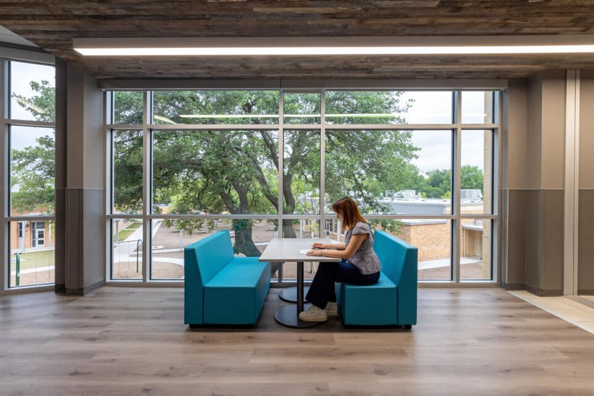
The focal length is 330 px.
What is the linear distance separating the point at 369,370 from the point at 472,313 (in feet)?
6.25

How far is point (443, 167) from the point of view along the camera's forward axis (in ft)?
16.5

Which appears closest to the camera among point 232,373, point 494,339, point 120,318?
point 232,373

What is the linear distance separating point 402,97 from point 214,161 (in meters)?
2.95

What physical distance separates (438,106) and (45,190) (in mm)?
5819

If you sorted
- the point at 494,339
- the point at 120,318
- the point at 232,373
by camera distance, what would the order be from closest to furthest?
the point at 232,373
the point at 494,339
the point at 120,318

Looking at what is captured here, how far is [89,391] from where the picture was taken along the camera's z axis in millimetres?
2332

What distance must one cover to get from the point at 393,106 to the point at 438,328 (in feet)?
10.2

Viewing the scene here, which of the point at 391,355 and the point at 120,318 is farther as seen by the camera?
the point at 120,318

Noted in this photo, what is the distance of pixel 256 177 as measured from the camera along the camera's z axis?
5.01m

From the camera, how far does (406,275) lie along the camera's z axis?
3325 mm

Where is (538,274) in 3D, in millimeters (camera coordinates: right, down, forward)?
(3267, 1038, 4461)

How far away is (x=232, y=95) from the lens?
4.94 m

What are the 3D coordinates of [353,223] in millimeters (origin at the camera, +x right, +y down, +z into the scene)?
(605, 267, 3529)

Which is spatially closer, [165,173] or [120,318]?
[120,318]

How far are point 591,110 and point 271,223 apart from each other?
4627 mm

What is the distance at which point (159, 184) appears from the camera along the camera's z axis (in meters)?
5.08

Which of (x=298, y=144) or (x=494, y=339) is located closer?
(x=494, y=339)

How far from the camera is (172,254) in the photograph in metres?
5.07

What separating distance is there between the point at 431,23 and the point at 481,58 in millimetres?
1184

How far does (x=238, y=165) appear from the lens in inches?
197

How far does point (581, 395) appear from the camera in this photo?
224 centimetres

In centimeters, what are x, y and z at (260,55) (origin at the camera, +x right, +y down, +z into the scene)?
(-44, -169, 396)
